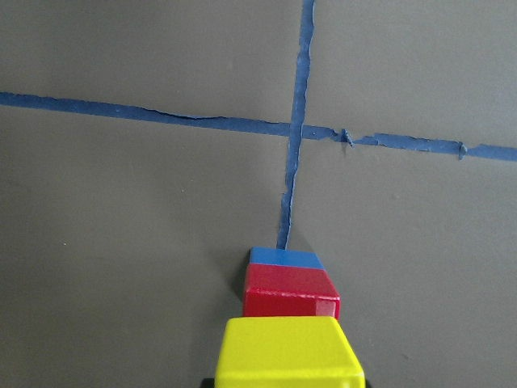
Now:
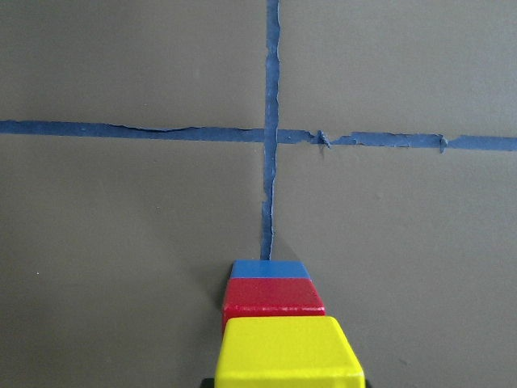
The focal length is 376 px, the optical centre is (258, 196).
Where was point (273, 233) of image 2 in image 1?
[290, 224]
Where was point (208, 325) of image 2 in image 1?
[221, 306]
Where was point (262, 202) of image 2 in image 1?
[283, 194]
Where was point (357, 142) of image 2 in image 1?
[379, 143]
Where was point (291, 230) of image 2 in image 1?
[308, 223]
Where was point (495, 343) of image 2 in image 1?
[495, 347]
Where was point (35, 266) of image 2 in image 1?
[63, 237]
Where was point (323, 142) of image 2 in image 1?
[346, 141]
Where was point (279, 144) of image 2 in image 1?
[303, 139]
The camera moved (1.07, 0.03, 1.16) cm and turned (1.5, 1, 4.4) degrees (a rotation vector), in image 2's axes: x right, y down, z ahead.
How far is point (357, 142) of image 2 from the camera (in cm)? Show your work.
Same point in image 1: (379, 143)
Lens distortion: small
With the camera's turn undone = (379, 143) rotated by (-1.5, -1, -4.4) degrees = (367, 144)
Shift in x = 367 − 357 = 10 px
Pixels from centre = 367 − 258 = 109 px
Depth = (focal length × move right − pixels from centre × move ahead) / shift = (376 × 1.07 − 109 × 1.16) / 10 = (402.32 − 126.44) / 10 = 275.88 / 10 = 27.6 cm
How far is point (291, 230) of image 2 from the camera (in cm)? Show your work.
Same point in image 1: (308, 223)
Lens distortion: small
With the camera's turn undone = (308, 223) rotated by (-1.5, -1, -4.4) degrees = (304, 229)
Shift in x = 304 − 291 = 13 px
Pixels from centre = 304 − 258 = 46 px
Depth = (focal length × move right − pixels from centre × move ahead) / shift = (376 × 1.07 − 46 × 1.16) / 13 = (402.32 − 53.36) / 13 = 348.96 / 13 = 26.8 cm
